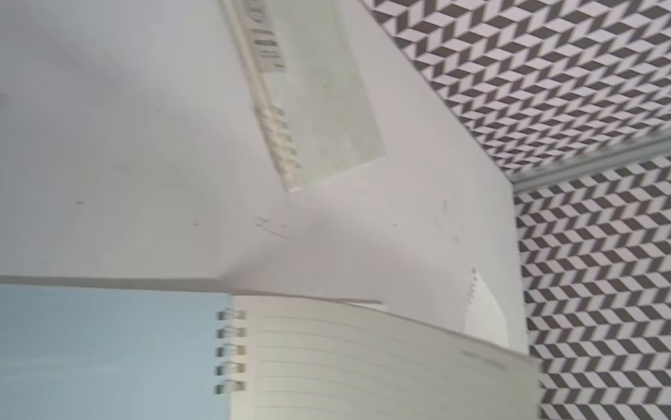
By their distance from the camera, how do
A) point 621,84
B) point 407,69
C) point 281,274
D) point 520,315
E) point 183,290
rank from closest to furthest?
1. point 183,290
2. point 281,274
3. point 407,69
4. point 621,84
5. point 520,315

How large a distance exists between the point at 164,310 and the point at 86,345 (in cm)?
4.3

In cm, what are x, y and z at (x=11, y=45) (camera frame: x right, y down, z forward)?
(-15.7, -7.4, 21.0)

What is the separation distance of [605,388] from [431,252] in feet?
1.552

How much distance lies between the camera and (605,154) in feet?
2.655

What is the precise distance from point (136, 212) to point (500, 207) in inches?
27.20

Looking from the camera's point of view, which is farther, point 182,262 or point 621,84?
point 621,84

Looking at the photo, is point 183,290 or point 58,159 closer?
point 58,159

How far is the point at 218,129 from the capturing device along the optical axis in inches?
11.81

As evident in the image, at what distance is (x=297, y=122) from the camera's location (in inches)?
14.19

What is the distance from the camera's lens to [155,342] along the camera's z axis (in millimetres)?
230

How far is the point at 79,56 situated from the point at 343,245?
23.9 cm

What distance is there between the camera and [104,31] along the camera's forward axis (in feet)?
0.822

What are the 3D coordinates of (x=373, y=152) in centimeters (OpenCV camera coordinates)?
(4.0, -5.3, 44.2)

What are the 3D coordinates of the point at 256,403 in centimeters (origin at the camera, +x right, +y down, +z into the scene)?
(-5.0, 11.5, 26.8)

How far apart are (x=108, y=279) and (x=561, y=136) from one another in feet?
2.548

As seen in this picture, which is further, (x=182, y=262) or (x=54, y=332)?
(x=182, y=262)

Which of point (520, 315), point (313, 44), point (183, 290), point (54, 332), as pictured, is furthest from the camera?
point (520, 315)

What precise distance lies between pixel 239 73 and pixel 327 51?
0.118 metres

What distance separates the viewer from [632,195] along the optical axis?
2.610 ft

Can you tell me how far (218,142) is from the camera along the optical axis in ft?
0.975

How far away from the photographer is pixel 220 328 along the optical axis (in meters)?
0.262

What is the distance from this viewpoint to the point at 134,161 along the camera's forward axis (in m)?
0.245
